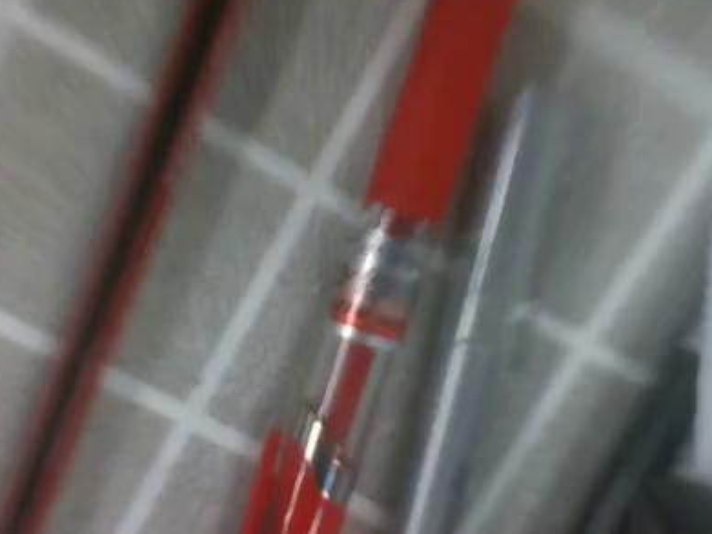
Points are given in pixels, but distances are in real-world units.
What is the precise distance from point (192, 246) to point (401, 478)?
5.6cm

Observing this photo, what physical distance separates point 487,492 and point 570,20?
0.264ft

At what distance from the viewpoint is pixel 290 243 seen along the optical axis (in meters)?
0.184

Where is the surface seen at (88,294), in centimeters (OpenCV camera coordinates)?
(-4.5, 0.5, 18.5)

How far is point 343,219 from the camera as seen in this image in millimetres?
186

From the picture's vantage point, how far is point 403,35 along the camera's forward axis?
0.182 m

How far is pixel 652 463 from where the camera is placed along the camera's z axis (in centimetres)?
19.0

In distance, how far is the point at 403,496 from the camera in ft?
0.634

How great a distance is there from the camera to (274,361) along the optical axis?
7.35 inches

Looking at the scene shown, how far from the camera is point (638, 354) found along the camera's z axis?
0.187 meters

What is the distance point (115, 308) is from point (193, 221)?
0.020 m

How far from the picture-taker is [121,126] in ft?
0.590

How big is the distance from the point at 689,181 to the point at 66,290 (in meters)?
0.106

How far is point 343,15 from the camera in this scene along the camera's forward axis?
17.9 cm

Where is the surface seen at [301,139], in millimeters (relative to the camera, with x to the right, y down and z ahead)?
(-9, -21, 182)

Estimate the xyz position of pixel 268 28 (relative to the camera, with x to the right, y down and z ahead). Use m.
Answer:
(-0.014, -0.038, 0.179)

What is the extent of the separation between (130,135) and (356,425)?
0.061m

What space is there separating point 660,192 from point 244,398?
78 mm
